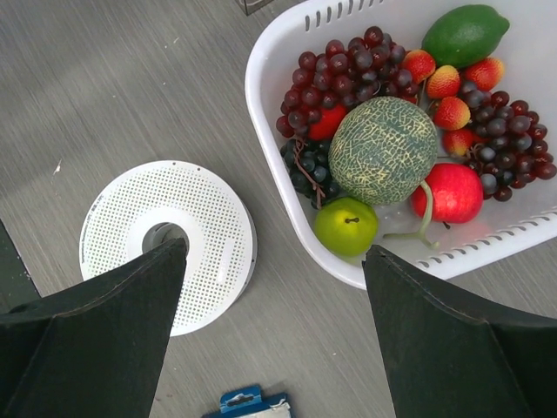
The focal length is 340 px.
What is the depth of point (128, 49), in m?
0.49
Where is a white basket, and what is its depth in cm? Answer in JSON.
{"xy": [261, 87], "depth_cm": 32.9}
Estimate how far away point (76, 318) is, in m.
0.07
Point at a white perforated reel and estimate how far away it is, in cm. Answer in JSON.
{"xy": [209, 226], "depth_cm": 38.6}
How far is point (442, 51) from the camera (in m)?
0.39
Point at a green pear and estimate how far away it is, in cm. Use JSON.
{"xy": [345, 226], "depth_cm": 35.8}
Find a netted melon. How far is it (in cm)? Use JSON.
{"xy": [383, 149], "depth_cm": 33.7}
